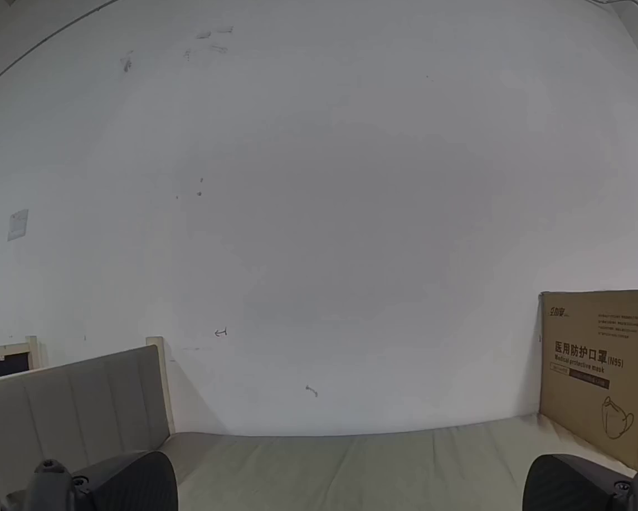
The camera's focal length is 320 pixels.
Query: Measure how far the spot at pixel (86, 172) and the spot at pixel (268, 202) are from each other. Use centimeters. Round it. Spell it out.
Result: One hundred one centimetres.
Query: How far apart are the spot at pixel (526, 48) and the spot at pixel (368, 401) in real space, point to point (centimeters)? Round it. Spell it out.
Result: One hundred eighty-six centimetres.
Query: For the log: distance between the spot at pixel (309, 420) and the spot at pixel (127, 203) (centimeters)? Round it. Spell it out.
Result: One hundred nineteen centimetres.
Query: Need depth of the spot at pixel (127, 203) from the camera. Use centimeters. Round it. Spell it out.
Result: One hundred twenty-five centimetres.
Query: The spot at pixel (86, 172) is how far from the camera (centimeters)? Round it. Spell it out.
Result: One hundred thirty centimetres.
Query: Of the spot at pixel (309, 420) and the spot at pixel (195, 154), is the latter farther from the camera?
Result: Yep.
